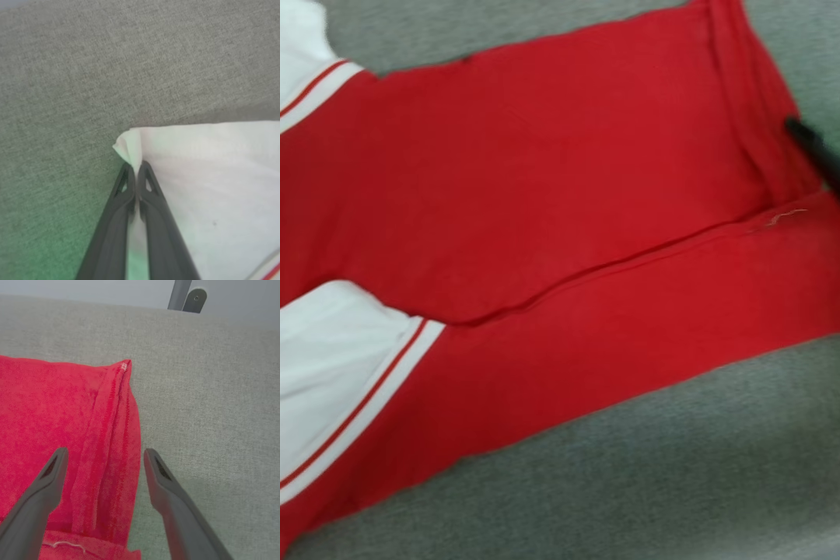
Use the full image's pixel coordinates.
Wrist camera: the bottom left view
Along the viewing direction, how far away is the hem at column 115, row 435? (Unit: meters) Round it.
around 0.17 m
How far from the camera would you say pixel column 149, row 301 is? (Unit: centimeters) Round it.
around 44 cm
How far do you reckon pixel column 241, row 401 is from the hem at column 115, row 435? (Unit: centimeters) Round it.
around 14 cm
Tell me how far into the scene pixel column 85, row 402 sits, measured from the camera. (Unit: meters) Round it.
around 0.18 m
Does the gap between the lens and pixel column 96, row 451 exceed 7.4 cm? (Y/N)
Y
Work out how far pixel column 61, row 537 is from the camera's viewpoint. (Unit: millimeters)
around 126 mm
